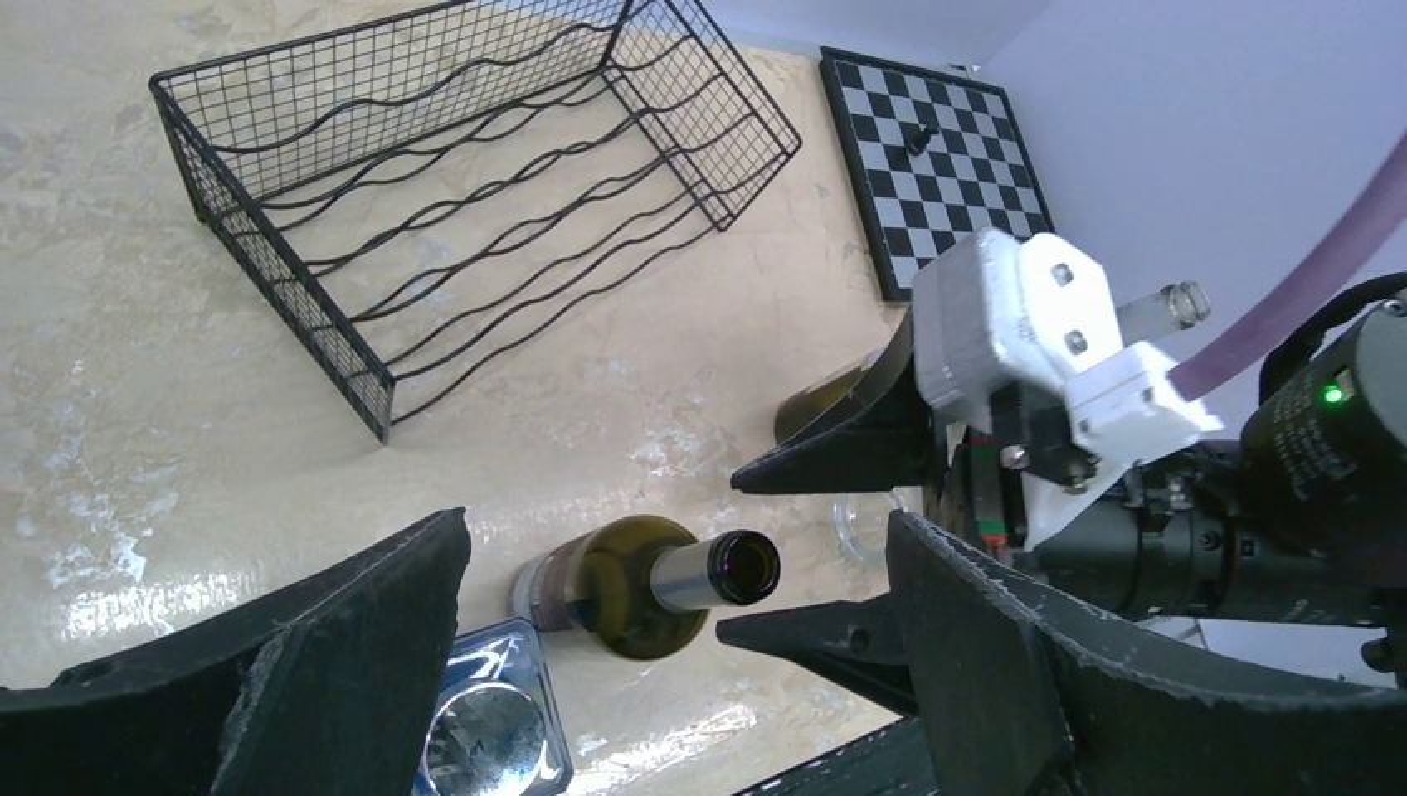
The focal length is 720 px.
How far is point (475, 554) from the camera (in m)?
0.503
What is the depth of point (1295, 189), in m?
0.707
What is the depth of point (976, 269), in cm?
15.8
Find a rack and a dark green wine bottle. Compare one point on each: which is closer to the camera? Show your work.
Rack: pixel (402, 232), depth: about 54.5 cm
Dark green wine bottle: pixel (632, 581), depth: about 33.8 cm
Comparison: 33.8 < 54.5
Closer: dark green wine bottle
